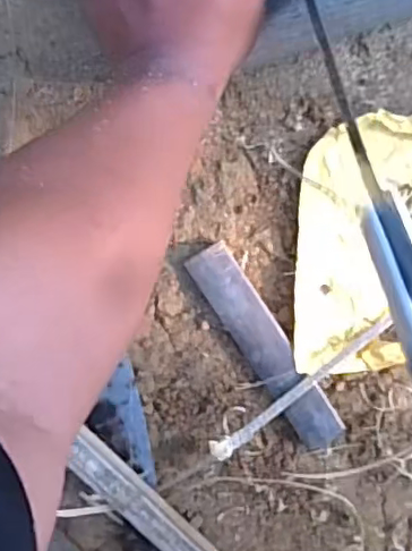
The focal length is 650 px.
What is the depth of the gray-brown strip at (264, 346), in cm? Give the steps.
Edge pixels: (201, 251), (331, 446)
Actual size ≈ 16.9 cm
Apparent size = sqrt((331 - 201)^2 + (446 - 251)^2) = 234 px
Depth = focal length * actual size / apparent size = 650 * 16.9 / 234 = 46.9 cm
